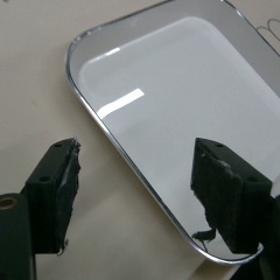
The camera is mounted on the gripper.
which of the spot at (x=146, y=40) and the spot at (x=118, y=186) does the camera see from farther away The spot at (x=146, y=40)
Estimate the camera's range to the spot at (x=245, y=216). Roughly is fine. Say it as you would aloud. Eight centimetres
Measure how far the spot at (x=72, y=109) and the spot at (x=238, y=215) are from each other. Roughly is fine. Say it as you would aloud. Sixteen centimetres
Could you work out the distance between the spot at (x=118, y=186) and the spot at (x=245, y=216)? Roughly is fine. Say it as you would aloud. Twelve centimetres
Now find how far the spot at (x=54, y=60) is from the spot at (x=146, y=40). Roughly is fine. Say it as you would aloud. Nine centimetres
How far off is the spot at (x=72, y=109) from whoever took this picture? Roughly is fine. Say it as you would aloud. Twenty centimetres
